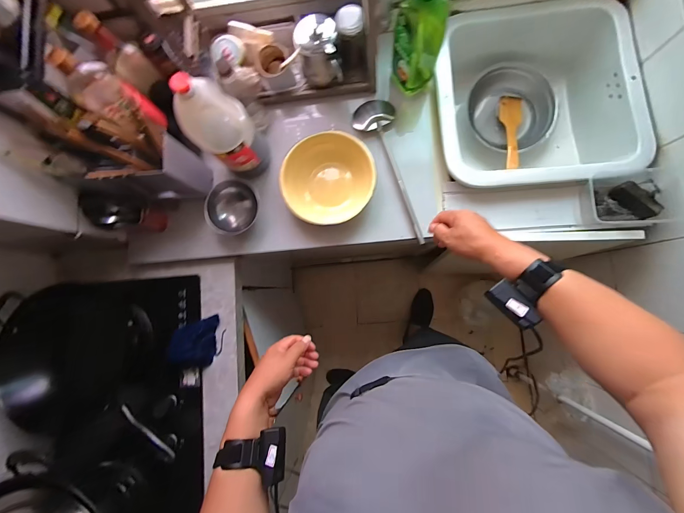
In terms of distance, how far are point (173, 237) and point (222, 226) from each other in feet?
0.807

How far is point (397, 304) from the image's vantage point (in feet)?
5.001

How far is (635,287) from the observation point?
2.581 feet

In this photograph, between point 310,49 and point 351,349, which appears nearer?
point 310,49

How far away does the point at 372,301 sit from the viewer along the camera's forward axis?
1.533 m

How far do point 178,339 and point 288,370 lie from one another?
39.2 cm

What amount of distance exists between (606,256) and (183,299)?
1.173m

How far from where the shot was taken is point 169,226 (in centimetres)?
81.3

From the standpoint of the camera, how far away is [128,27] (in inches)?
28.48

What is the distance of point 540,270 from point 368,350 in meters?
1.205

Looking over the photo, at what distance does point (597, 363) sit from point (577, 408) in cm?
90.9

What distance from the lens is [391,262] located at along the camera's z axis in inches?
59.71

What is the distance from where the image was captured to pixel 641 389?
12.74 inches

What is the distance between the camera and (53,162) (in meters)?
0.589

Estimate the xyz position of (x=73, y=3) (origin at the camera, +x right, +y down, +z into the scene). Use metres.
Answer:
(-0.539, -0.509, 0.608)

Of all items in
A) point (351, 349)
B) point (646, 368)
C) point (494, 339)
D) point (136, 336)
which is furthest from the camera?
point (351, 349)

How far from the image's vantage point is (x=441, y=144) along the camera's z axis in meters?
0.731

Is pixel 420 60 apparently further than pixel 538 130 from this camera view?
No

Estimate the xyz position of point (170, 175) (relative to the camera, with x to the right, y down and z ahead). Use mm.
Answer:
(-360, -171, 638)

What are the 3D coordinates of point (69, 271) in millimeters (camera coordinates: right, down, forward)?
(-695, 39, 773)

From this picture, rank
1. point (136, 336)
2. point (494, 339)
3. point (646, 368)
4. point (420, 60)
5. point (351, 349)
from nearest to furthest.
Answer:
1. point (646, 368)
2. point (420, 60)
3. point (136, 336)
4. point (494, 339)
5. point (351, 349)

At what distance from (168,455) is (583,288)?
768 millimetres

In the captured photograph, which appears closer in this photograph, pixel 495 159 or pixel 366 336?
pixel 495 159
